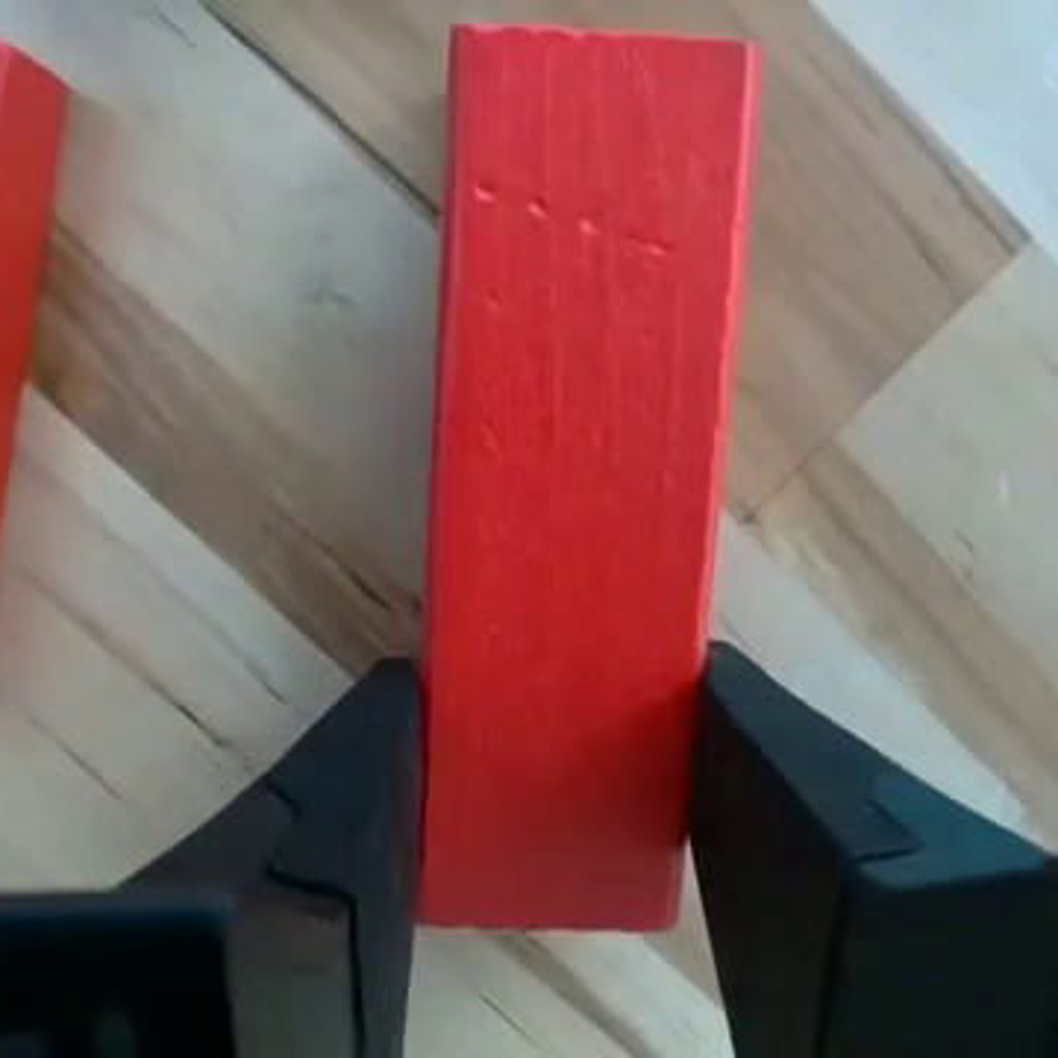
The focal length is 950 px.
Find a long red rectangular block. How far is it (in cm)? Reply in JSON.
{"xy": [580, 468], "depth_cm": 8.7}
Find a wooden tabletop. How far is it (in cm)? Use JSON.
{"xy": [1021, 442], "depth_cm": 9.8}
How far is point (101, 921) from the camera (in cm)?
3.5
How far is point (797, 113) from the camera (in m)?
0.093
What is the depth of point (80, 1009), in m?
0.037
